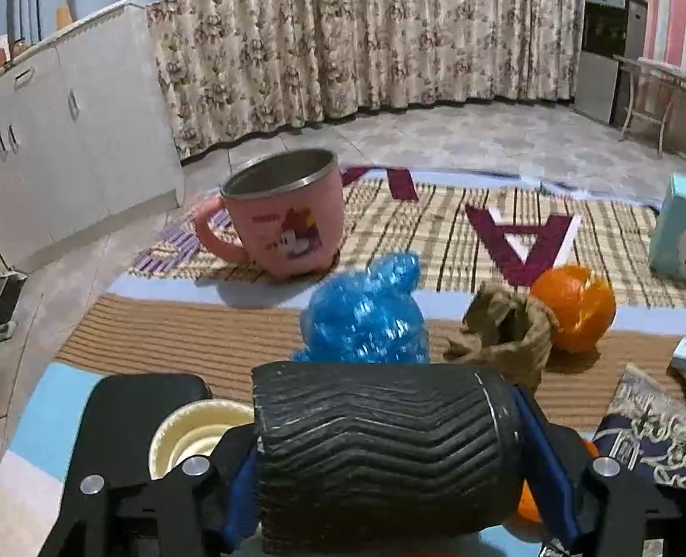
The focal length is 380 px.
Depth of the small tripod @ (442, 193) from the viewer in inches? not in the image
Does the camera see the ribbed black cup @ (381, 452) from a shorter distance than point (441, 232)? yes
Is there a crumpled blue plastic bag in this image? yes
